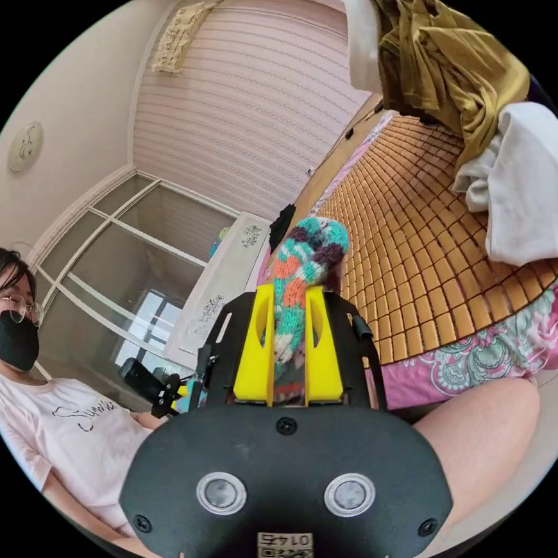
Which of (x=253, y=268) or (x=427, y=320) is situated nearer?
(x=427, y=320)

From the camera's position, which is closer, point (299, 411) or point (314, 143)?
point (299, 411)

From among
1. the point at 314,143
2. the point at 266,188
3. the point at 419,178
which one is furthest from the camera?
the point at 266,188

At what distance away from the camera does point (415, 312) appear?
216 millimetres

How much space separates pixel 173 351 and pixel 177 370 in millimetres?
185

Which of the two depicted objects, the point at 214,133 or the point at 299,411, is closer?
the point at 299,411

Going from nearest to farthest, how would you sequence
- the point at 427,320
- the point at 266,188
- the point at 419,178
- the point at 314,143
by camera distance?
the point at 427,320 → the point at 419,178 → the point at 314,143 → the point at 266,188

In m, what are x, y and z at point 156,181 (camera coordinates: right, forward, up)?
(-1.755, 2.032, 1.389)

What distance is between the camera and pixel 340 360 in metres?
0.067

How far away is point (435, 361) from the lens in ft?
0.523

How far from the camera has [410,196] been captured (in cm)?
30.4

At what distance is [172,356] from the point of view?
1199 mm

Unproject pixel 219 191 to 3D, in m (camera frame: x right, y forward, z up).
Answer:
(-0.785, 2.122, 1.134)

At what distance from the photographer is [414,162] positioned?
31.8cm

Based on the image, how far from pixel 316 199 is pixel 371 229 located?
804mm

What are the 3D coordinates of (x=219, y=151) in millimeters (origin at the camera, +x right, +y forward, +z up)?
(-694, 1717, 1465)

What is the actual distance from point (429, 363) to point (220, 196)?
2.530 m

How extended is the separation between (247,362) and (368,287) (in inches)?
13.14

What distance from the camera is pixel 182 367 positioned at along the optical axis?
1.270 metres

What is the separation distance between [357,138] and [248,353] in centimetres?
126.7

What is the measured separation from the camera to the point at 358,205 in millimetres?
526

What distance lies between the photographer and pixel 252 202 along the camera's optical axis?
2.159 m

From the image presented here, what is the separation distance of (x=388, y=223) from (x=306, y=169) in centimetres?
173.5
